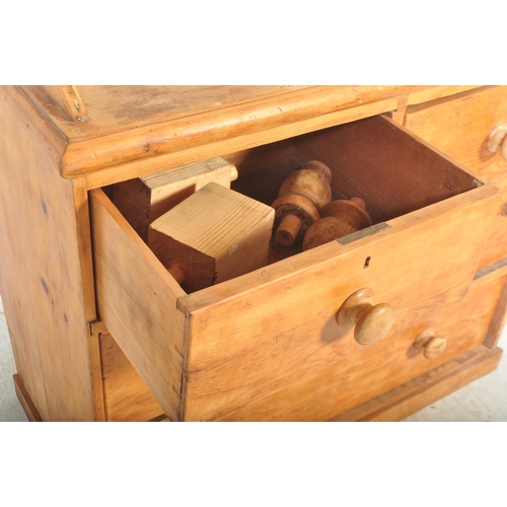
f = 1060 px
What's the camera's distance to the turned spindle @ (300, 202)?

127.1 cm.

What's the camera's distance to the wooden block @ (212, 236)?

110.4 cm.

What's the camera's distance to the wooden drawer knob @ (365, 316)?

106.3 cm.

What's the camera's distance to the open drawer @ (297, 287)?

101.3 cm.

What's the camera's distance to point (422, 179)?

121.9 cm.

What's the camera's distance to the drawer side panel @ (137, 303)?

103.4 cm.

